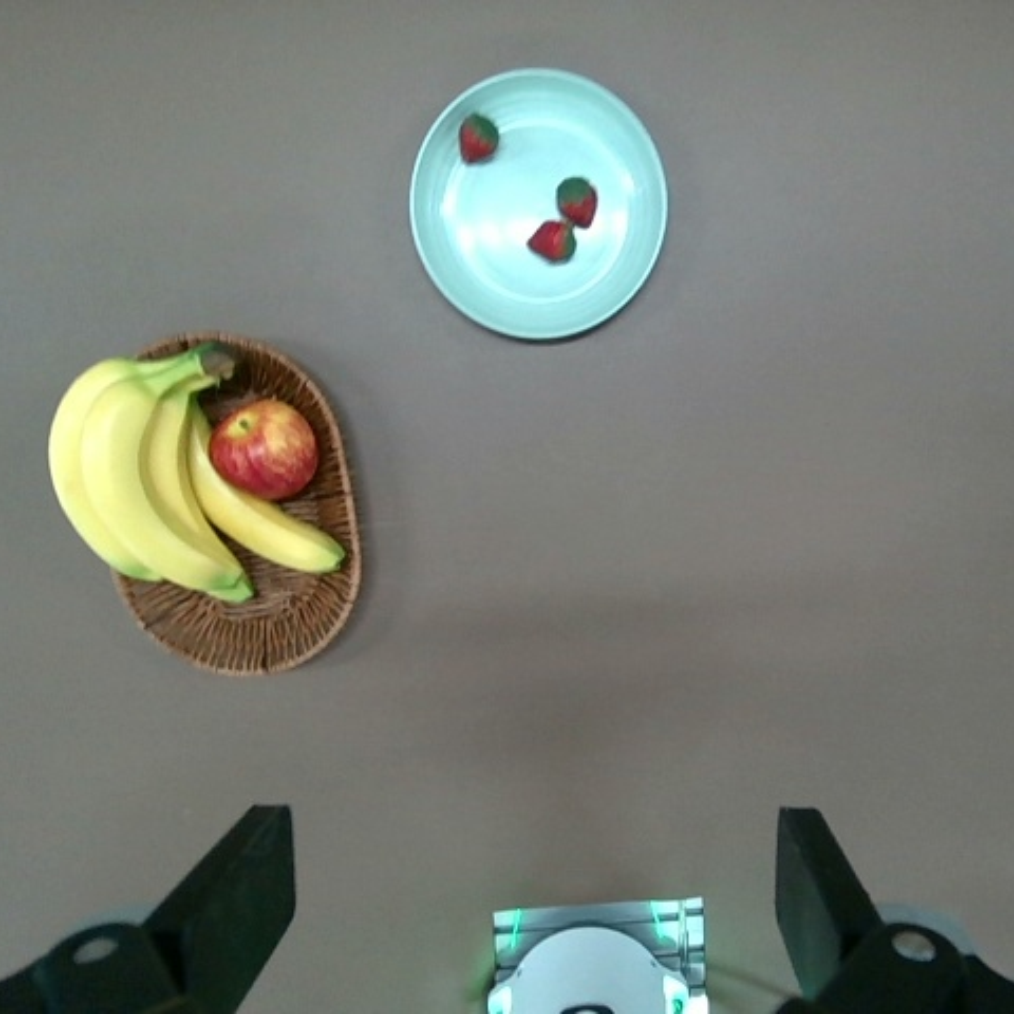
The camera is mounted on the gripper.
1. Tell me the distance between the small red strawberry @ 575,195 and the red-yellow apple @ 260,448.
30.4 cm
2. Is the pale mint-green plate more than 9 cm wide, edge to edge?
yes
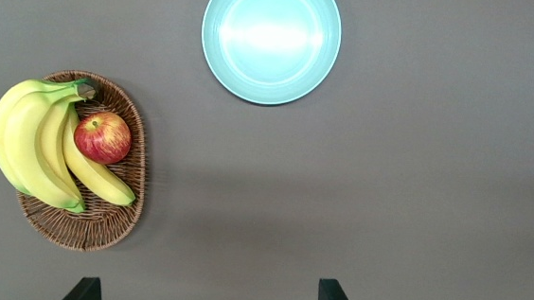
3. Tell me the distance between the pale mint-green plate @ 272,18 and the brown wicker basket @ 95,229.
43.0 cm
